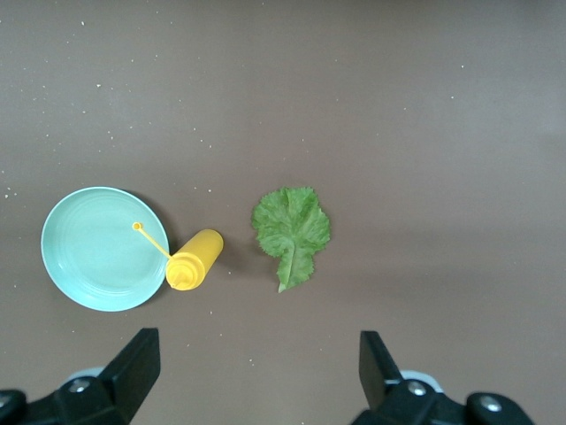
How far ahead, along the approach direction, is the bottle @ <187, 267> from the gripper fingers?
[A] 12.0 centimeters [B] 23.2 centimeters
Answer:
[B]
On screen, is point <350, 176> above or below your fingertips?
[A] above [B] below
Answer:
[A]
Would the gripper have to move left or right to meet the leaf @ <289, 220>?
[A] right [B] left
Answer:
[A]
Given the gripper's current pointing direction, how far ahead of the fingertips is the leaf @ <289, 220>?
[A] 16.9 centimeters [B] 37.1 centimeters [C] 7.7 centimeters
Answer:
[B]
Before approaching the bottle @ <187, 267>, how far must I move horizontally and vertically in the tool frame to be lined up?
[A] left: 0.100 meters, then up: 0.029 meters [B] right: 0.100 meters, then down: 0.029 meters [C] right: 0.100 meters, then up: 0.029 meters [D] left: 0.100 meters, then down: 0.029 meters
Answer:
[D]
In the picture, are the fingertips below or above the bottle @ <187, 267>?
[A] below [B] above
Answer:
[A]
